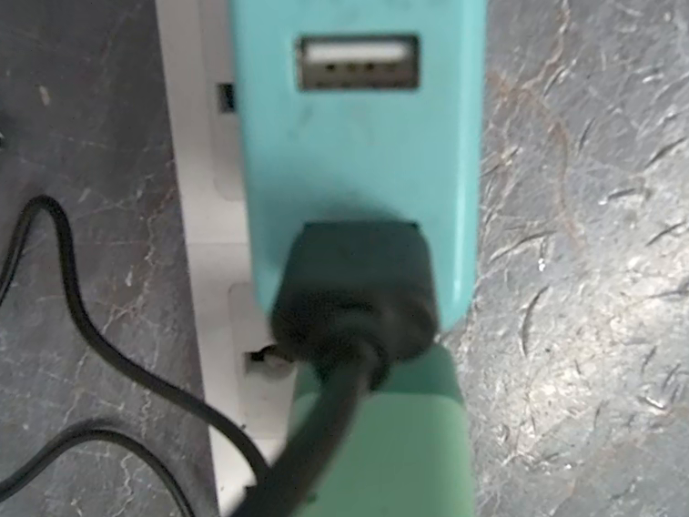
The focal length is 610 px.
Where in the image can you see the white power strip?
[186, 19]

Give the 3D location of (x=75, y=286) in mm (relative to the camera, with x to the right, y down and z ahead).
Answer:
(-66, 6, 154)

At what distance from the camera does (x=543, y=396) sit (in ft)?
0.517

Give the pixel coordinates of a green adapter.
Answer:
(378, 491)

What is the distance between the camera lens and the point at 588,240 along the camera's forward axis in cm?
14.3

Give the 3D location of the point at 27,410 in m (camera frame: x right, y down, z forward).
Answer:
(-0.084, 0.038, 0.168)

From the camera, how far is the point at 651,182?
13.7 centimetres

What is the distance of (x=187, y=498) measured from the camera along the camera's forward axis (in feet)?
0.575

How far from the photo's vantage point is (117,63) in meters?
0.135

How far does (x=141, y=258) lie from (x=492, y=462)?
105 millimetres

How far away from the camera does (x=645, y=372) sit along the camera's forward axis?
153mm

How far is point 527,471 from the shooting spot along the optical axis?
16.6 centimetres

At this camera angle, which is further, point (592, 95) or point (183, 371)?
point (183, 371)

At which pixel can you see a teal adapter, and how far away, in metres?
(357, 111), 0.073 metres

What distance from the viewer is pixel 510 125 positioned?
0.135 metres

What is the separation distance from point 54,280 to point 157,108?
0.163 ft

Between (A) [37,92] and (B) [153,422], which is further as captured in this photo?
(B) [153,422]

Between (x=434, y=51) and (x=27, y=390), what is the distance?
0.474ft

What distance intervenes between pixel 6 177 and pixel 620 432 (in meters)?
0.165

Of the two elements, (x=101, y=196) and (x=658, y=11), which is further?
(x=101, y=196)
